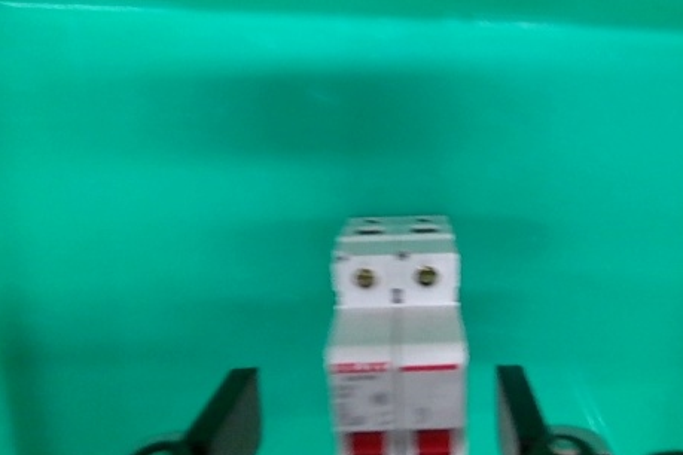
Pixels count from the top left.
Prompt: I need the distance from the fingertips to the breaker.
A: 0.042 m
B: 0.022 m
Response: B

